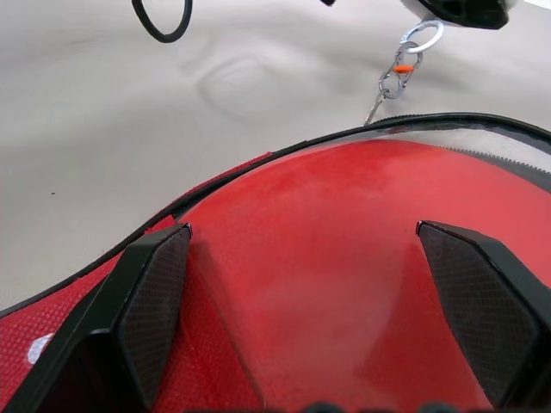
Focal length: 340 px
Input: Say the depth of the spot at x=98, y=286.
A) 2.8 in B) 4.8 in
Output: A
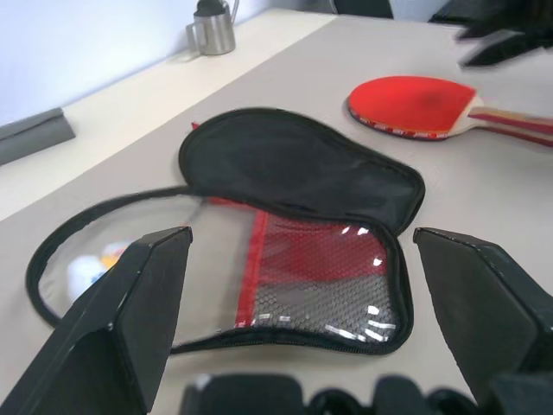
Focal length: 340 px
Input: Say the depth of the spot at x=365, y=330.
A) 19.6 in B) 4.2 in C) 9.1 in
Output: C
